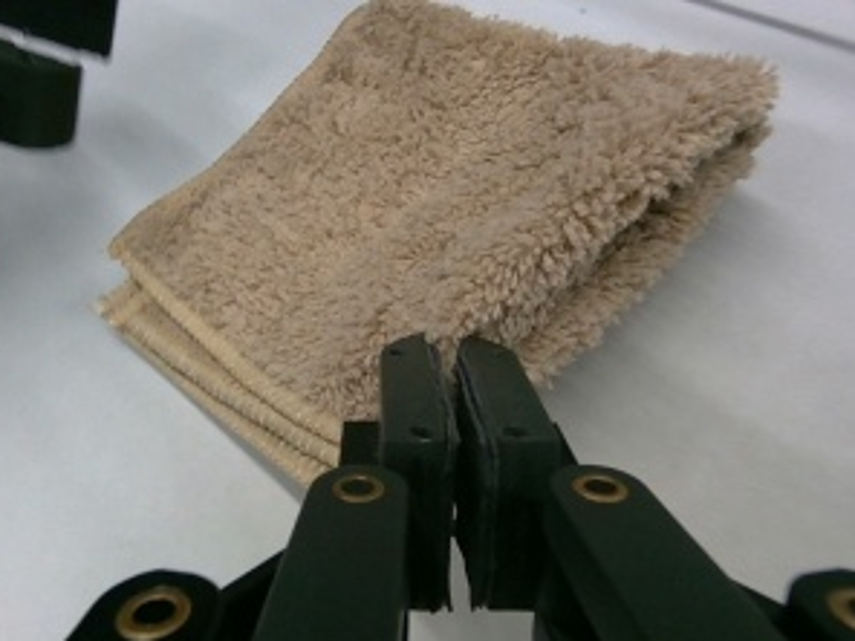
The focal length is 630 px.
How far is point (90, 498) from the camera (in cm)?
16.0
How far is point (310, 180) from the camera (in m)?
0.175
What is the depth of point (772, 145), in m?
0.155
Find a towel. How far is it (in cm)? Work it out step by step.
Location: (489, 166)
Opposite edges: (221, 417), (613, 46)
Size in the image = √((613 - 221)² + (417 - 46)²) = 540 px
Physical size ≈ 13.1 cm
Distance = focal length × physical size / size in the image = 630 × 13.1 / 540 = 15.3 cm
